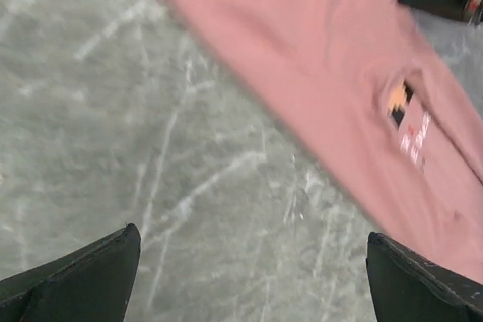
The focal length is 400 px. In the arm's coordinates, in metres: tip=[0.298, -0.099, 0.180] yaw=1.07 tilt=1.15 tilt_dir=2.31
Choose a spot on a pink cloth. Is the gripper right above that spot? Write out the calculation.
Pink cloth: pixel (305, 20)
Spot straight below the gripper: (121, 245)
Offset right in the image: about 0.162 m
Offset up in the image: about 0.230 m
Image right, in the arm's axes = (cos(yaw), sin(yaw)) = (cos(1.07), sin(1.07)) = (0.480, 0.877)
Image up, in the arm's axes = (-sin(yaw), cos(yaw)) = (-0.877, 0.480)
Move = offset right * image right + offset up * image up = 0.162 * (0.480, 0.877) + 0.230 * (-0.877, 0.480) = (-0.124, 0.252) m
Goal = tip + move = (0.298, -0.099) + (-0.124, 0.252) = (0.174, 0.153) m
Distance to move = sqrt((-0.124)^2 + 0.252^2) = 0.281 m
Lined up (within 0.02 m)? 0.281 >= 0.02, so no
